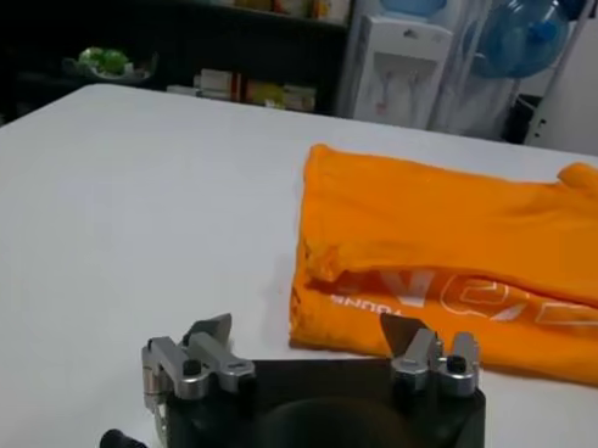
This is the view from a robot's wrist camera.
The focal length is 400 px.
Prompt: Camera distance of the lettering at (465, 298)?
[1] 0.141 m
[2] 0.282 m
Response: 2

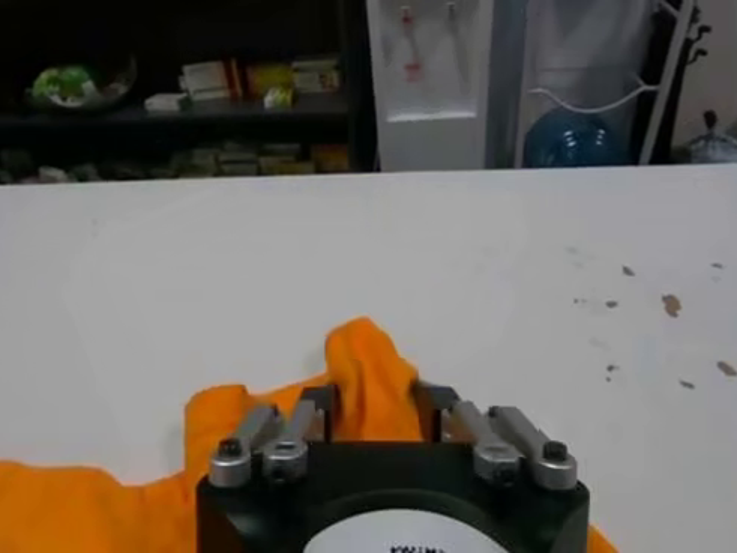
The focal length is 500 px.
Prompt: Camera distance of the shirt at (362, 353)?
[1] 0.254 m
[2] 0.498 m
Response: 1

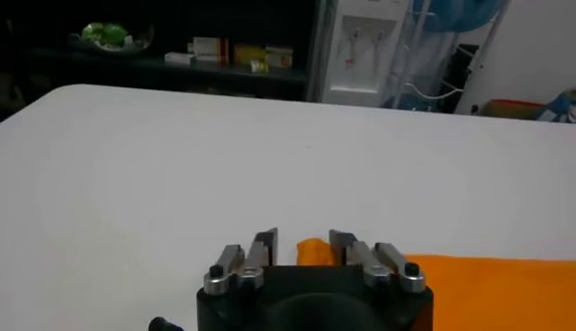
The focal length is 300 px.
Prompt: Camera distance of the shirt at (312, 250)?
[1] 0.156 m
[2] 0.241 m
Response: 2

